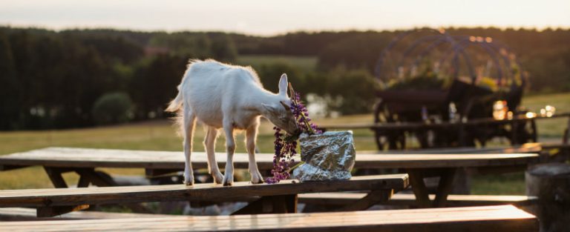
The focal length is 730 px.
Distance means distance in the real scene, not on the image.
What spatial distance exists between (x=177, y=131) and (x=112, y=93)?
58.3m

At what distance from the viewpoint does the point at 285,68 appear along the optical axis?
245 ft

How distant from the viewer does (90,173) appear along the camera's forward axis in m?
8.07

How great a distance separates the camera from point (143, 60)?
7262 centimetres

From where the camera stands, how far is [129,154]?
807 cm

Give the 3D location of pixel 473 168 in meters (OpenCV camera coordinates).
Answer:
(2.06, 0.58, 7.98)

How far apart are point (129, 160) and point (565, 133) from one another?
978 cm

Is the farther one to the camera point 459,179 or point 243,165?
point 459,179

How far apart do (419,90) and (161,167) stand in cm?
918

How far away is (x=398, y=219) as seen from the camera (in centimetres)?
444

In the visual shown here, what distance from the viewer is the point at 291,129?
501 cm

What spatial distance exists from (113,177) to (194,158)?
12.8ft

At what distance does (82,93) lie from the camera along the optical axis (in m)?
63.6

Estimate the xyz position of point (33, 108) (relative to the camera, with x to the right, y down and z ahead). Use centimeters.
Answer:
(-2163, -64, 6266)

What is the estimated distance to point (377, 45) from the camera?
254 feet

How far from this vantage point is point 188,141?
18.9 feet

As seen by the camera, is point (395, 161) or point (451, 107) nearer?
point (395, 161)

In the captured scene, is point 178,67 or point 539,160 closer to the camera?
point 539,160

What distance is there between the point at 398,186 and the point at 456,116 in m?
11.1

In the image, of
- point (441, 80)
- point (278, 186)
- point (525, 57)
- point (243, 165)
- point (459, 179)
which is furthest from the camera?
point (525, 57)

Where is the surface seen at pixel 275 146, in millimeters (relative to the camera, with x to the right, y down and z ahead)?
(-65, 212, 5082)

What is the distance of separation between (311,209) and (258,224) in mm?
4343

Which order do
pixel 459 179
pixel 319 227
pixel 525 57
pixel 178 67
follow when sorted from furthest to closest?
pixel 178 67
pixel 525 57
pixel 459 179
pixel 319 227
